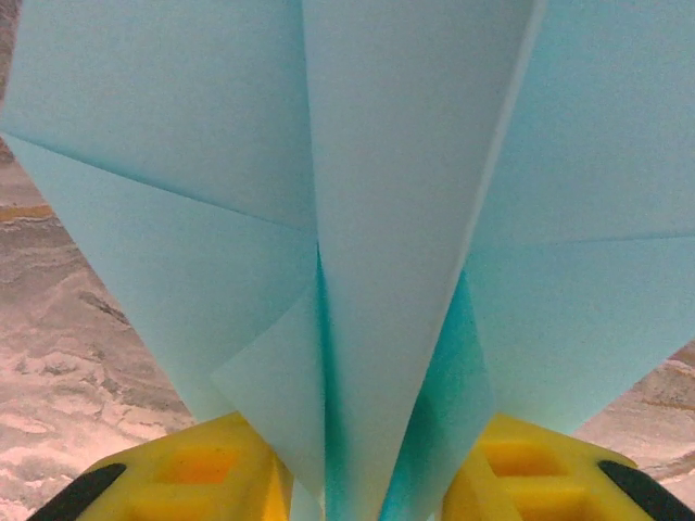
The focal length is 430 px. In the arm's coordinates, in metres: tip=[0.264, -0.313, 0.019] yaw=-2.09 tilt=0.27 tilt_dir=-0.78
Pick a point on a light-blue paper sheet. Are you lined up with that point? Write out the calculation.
Light-blue paper sheet: pixel (375, 288)
Going straight down, the gripper lands at: (358, 421)
Gap right in the picture ≈ 0.001 m
Gap up in the picture ≈ 0.036 m
Picture right, in the arm's axes = (cos(yaw), sin(yaw)) = (cos(-2.09), sin(-2.09)) = (-0.496, -0.868)
Picture up, in the arm's axes = (-sin(yaw), cos(yaw)) = (0.868, -0.496)
Move = gap right × picture right + gap up × picture up = 0.001 × (-0.496, -0.868) + 0.036 × (0.868, -0.496) = (0.031, -0.019) m
Target = tip + move = (0.264, -0.313) + (0.031, -0.019) = (0.295, -0.332) m
Length of the move = √(0.031² + (-0.019)²) = 0.036 m
Lined up (within 0.02 m)? 0.036 ≥ 0.02, so no
